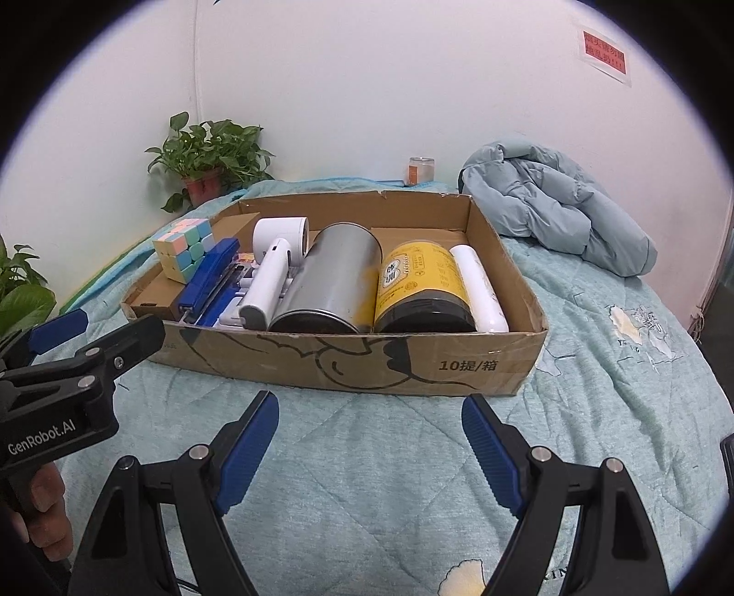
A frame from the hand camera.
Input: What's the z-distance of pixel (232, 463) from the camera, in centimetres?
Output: 6.6 centimetres
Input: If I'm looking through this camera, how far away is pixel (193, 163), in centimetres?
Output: 67.4 centimetres
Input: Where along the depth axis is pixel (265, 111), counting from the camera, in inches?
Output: 30.8 inches
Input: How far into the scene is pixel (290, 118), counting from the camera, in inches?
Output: 31.7 inches
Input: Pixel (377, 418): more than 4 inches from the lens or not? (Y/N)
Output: Y
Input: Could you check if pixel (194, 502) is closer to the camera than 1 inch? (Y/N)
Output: N
